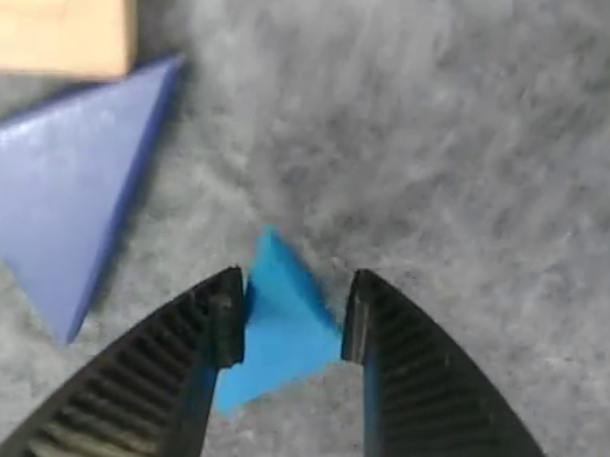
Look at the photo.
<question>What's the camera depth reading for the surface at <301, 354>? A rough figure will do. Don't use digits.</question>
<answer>thirteen centimetres</answer>
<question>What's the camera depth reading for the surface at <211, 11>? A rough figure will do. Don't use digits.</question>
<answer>ten centimetres</answer>
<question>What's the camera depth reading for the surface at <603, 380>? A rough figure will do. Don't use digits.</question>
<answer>fourteen centimetres</answer>
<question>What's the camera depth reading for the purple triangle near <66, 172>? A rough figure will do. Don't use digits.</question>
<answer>eleven centimetres</answer>
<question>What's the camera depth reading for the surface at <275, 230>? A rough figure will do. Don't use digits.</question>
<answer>twelve centimetres</answer>
